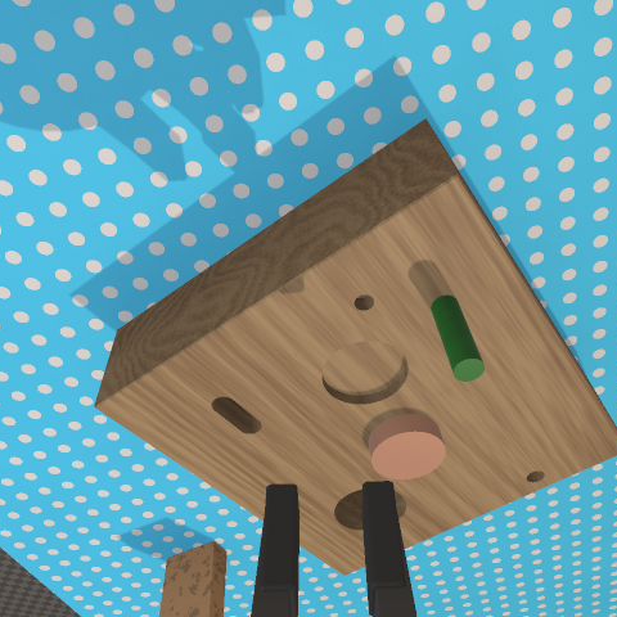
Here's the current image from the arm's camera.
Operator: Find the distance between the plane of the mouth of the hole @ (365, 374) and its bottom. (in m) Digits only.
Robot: 0.004
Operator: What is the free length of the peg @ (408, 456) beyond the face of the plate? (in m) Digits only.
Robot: 0.008
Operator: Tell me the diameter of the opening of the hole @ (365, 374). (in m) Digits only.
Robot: 0.027
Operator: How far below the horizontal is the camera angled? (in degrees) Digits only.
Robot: 52
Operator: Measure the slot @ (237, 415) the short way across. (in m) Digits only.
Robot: 0.008
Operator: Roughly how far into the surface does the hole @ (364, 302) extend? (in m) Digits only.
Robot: 0.006
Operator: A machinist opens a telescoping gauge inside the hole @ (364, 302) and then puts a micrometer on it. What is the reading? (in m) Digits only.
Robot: 0.006
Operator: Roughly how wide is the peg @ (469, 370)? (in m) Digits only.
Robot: 0.008
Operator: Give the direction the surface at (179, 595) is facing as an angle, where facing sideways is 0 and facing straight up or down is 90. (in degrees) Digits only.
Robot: 0
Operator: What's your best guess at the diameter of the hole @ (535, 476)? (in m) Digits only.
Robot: 0.007
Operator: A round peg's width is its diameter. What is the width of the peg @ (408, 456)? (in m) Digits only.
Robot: 0.025
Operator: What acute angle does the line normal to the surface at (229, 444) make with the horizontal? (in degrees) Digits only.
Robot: 90
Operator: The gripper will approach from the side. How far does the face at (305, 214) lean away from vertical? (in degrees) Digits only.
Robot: 0
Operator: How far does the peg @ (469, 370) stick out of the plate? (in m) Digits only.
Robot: 0.027
